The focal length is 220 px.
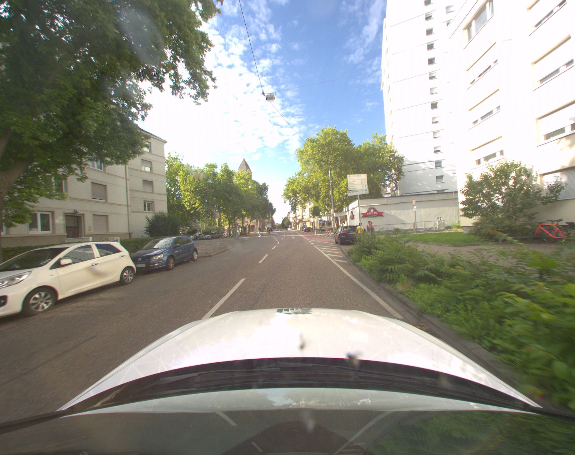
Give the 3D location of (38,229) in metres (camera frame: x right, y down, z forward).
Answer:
(-18.65, 0.24, 15.82)

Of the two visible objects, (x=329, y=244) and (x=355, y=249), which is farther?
(x=329, y=244)

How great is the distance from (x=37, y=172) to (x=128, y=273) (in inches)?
241

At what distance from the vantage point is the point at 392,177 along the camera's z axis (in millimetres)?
39054

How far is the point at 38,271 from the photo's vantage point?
4684 millimetres

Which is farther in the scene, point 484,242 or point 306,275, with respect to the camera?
point 484,242

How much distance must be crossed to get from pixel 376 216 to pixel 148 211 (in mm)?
32496

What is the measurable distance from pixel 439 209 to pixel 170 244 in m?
28.5

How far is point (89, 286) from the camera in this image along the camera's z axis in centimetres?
572

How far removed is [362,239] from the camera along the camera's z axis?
28.5ft

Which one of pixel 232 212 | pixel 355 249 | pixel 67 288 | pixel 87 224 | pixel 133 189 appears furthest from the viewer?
pixel 232 212

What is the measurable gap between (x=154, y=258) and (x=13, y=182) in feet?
17.9

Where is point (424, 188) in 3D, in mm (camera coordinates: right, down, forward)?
(25207, -7003, 40896)

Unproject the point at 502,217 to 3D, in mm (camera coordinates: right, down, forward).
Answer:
(10432, -438, 10620)

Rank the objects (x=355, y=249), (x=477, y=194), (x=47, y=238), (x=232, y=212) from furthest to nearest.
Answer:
(x=232, y=212) > (x=47, y=238) > (x=477, y=194) > (x=355, y=249)

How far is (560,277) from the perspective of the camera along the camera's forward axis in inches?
80.1

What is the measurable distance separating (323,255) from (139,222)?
30.3 meters

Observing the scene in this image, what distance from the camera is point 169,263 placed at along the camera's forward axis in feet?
30.0

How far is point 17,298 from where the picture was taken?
4.25 m

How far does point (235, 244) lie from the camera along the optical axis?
2236cm

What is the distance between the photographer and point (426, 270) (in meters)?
4.21

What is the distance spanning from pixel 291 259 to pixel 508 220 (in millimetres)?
10758
